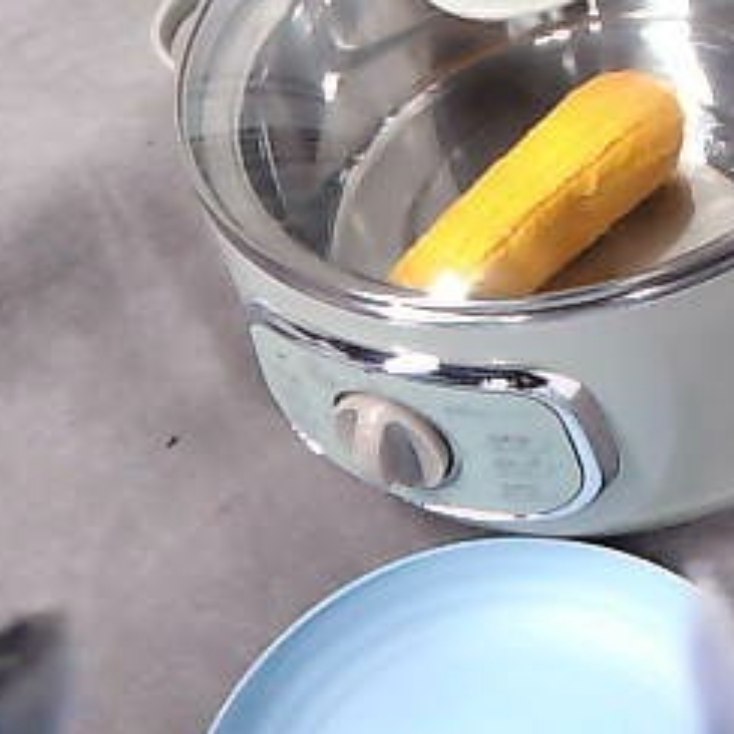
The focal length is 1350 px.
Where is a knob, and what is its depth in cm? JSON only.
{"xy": [395, 443], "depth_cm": 39.9}
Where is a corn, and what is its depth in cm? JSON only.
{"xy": [600, 154], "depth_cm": 45.4}
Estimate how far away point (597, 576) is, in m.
0.43
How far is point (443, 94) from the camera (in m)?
0.53
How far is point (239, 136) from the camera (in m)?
0.45
